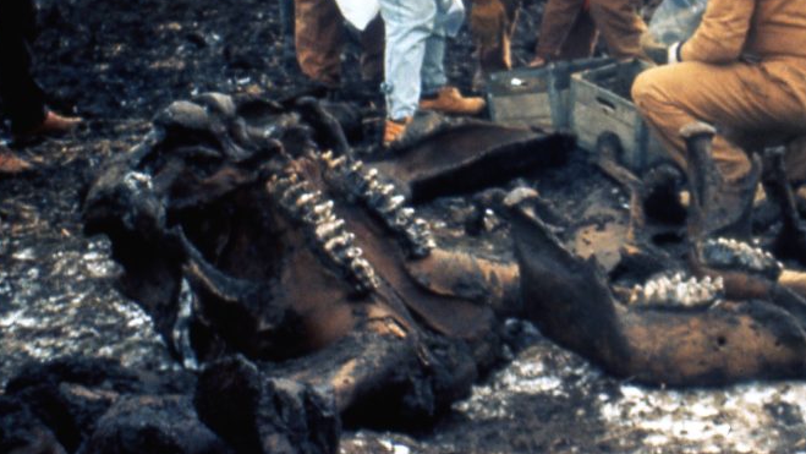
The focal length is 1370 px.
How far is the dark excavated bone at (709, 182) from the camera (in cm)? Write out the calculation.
Edges: (695, 122), (704, 240)
Physical size: about 38.6 cm
Size in the image = sqrt((704 - 695)^2 + (240 - 122)^2) = 118 px
Distance = focal length * physical size / size in the image = 1370 * 38.6 / 118 = 448.2 cm
